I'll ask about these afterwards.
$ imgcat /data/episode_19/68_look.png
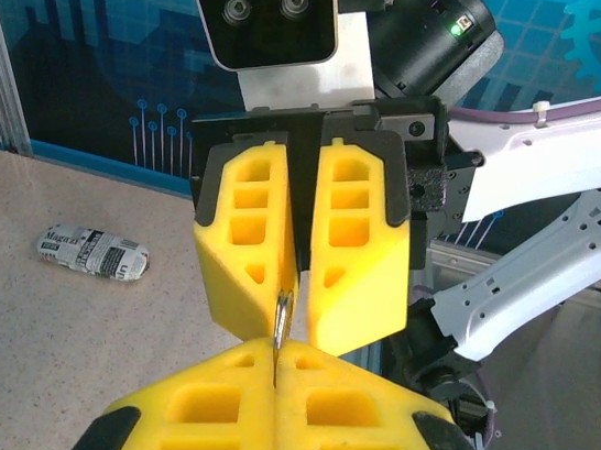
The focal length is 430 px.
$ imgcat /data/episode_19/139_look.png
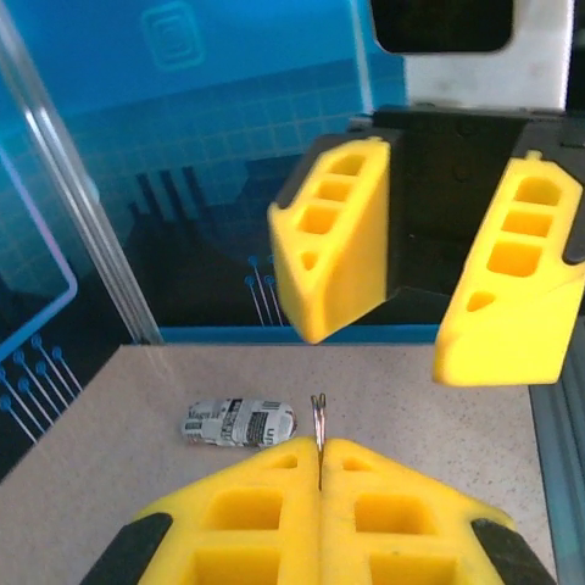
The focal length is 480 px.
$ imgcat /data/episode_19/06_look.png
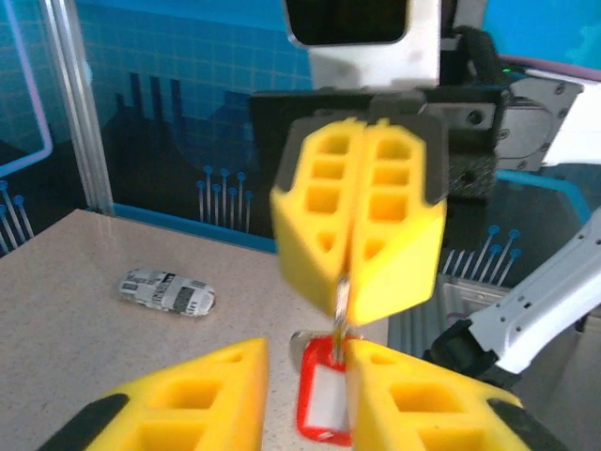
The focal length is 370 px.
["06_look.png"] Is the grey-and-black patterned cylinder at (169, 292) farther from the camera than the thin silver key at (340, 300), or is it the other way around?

the grey-and-black patterned cylinder

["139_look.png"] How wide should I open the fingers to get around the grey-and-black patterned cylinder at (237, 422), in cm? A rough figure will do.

6 cm

